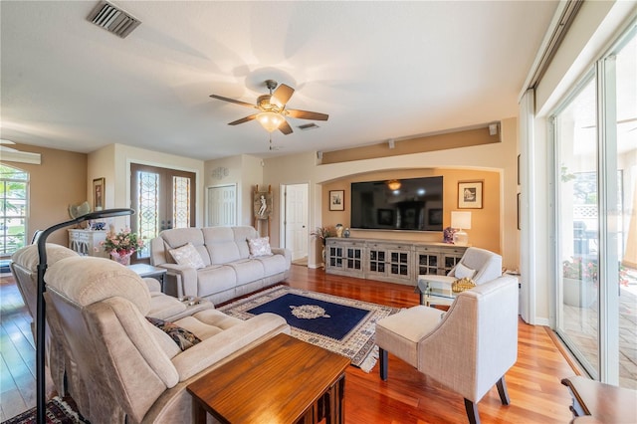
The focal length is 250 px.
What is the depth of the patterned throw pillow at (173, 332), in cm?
124.1
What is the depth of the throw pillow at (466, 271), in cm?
290.9
